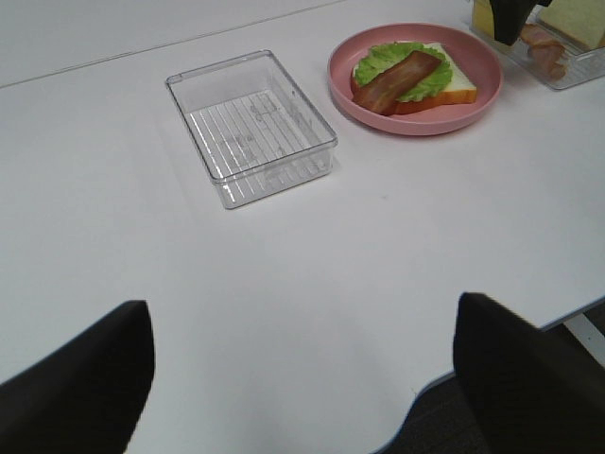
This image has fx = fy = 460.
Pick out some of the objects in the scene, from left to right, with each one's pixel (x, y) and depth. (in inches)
- clear plastic tray: [256, 135], 21.3 in
- brown bacon strip: [380, 96], 21.1 in
- green lettuce leaf: [380, 58], 23.1 in
- white bread slice: [460, 90], 21.5 in
- pink plate: [472, 55], 23.5 in
- brown bacon strip: [544, 49], 22.5 in
- clear plastic tray: [581, 65], 23.2 in

